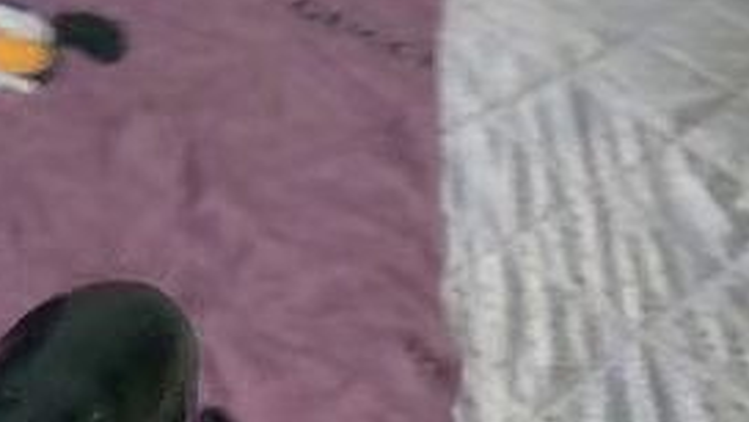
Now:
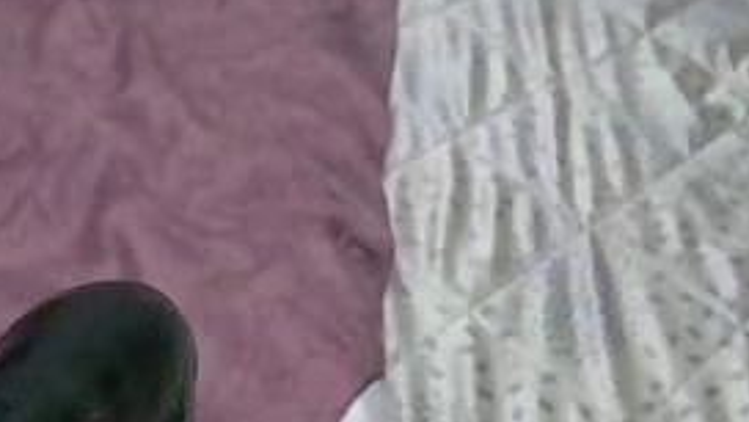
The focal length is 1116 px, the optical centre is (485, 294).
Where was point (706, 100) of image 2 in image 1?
[736, 207]
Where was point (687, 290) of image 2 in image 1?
[737, 399]
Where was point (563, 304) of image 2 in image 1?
[621, 413]
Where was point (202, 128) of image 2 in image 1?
[273, 241]
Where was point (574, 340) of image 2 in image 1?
out of view
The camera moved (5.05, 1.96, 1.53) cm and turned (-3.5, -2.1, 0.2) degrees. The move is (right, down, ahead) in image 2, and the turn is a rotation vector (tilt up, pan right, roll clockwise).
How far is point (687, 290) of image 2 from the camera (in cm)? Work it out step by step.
In image 1: (737, 399)
Lens distortion: small
Corrected for the turn = (737, 399) rotated by (3.5, 2.1, -0.2) degrees = (780, 330)
Shift in x = 780 - 687 = 93 px
Pixels from centre = 780 - 485 = 295 px
Depth = (focal length * move right - pixels from centre * move ahead) / shift = (1116 * 5.05 - 295 * 1.53) / 93 = (5635.8 - 451.35) / 93 = 5184.45 / 93 = 55.7 cm
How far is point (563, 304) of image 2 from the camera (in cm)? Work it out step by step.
In image 1: (621, 413)
Lens distortion: small
Corrected for the turn = (621, 413) rotated by (3.5, 2.1, -0.2) degrees = (662, 344)
Shift in x = 662 - 563 = 99 px
Pixels from centre = 662 - 485 = 177 px
Depth = (focal length * move right - pixels from centre * move ahead) / shift = (1116 * 5.05 - 177 * 1.53) / 99 = (5635.8 - 270.81) / 99 = 5364.99 / 99 = 54.2 cm
